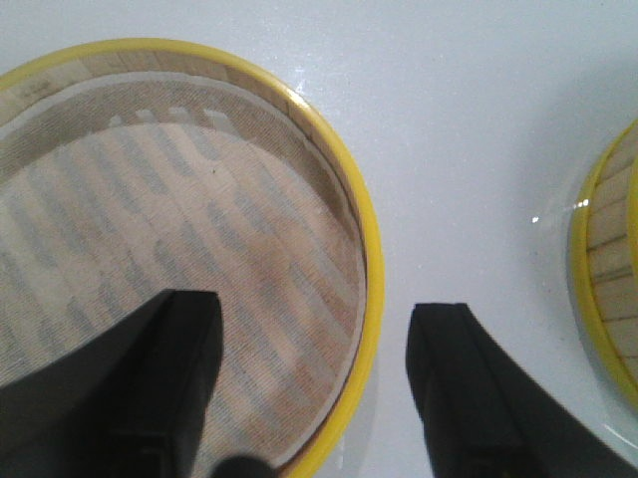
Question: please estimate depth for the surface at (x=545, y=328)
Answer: 259 mm or so.

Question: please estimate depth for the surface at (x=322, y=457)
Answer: 190 mm or so.

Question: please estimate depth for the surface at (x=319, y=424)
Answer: 217 mm or so.

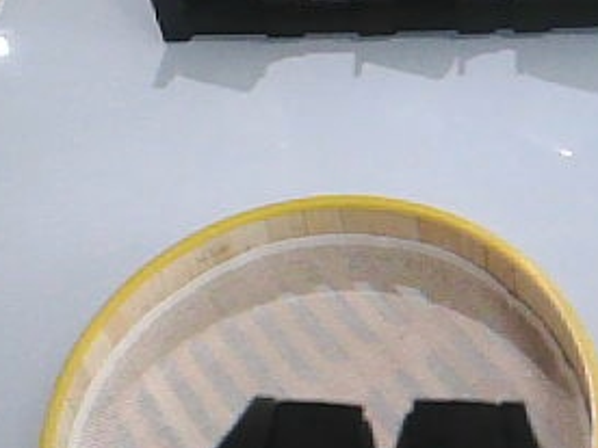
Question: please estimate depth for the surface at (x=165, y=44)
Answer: 668 mm or so.

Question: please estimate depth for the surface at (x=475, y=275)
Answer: 473 mm or so.

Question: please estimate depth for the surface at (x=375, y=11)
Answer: 634 mm or so.

